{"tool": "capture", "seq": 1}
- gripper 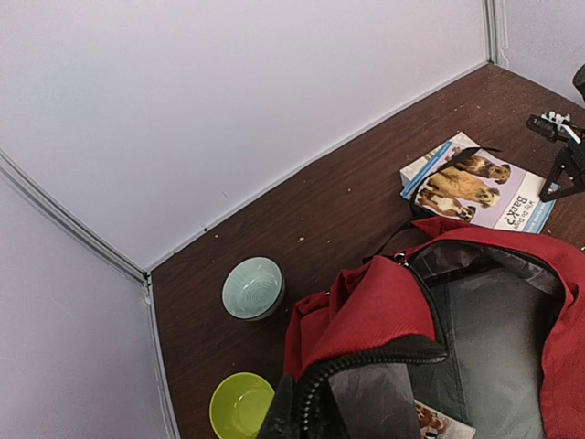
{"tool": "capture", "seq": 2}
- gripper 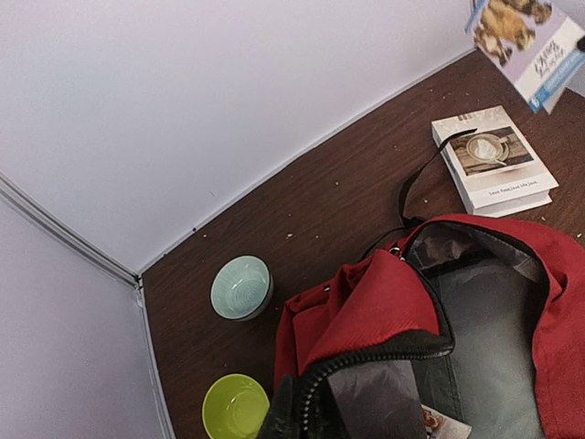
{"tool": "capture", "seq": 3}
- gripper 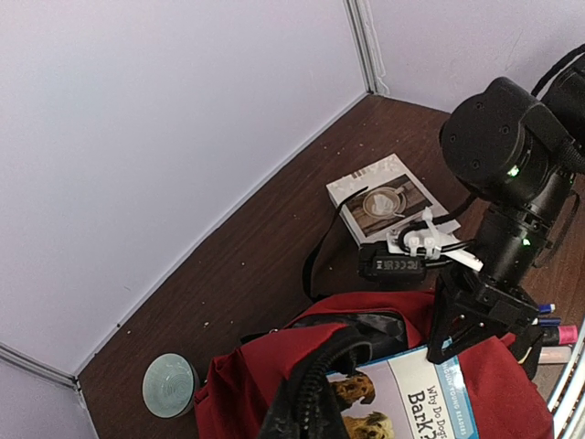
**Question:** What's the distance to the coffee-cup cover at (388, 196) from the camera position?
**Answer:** It's roughly 53.6 cm from the lens.

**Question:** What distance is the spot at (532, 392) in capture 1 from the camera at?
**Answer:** I'd say 22.6 cm.

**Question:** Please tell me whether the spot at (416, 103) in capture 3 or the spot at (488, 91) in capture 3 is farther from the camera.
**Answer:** The more distant is the spot at (416, 103) in capture 3.

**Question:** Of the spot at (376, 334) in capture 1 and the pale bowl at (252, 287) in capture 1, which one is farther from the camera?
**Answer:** Looks like the pale bowl at (252, 287) in capture 1.

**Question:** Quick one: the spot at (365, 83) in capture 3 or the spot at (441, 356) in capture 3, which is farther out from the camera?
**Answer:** The spot at (365, 83) in capture 3, by depth.

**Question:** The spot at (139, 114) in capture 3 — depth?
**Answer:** Its depth is about 49.5 cm.

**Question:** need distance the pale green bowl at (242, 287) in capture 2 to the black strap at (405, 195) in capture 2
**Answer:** 32.3 cm or so.

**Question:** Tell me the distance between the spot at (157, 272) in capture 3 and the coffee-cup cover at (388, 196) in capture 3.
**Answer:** 52.8 cm

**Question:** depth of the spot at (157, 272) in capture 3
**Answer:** I'd say 65.6 cm.

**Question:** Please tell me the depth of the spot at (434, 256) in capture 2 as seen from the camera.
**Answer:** It's 32.4 cm away.

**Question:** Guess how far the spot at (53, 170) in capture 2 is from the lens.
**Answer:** 47.3 cm.

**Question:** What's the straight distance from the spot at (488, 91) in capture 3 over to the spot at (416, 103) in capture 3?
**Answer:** 68.8 cm

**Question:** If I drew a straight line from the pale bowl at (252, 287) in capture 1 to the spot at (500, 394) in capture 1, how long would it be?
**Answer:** They're about 41.5 cm apart.

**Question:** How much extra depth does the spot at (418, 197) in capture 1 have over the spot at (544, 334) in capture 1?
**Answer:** Looks like 23.6 cm.

